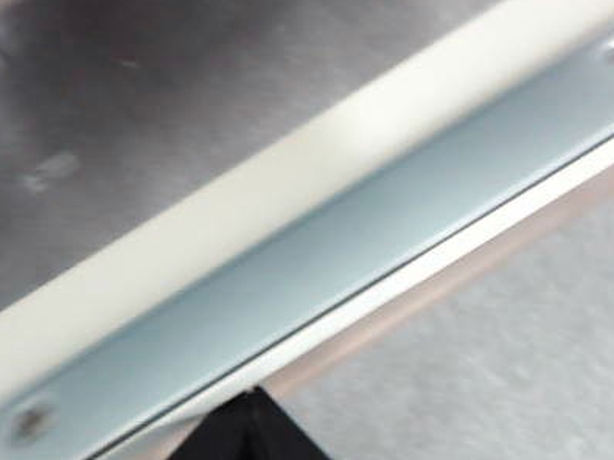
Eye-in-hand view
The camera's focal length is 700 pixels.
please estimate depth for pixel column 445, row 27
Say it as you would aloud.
Two hundred sixty-five millimetres
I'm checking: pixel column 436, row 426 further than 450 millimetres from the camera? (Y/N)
N
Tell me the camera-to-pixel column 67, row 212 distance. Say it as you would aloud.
Two hundred fifty-one millimetres
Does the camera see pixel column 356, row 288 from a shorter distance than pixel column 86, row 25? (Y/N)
Y
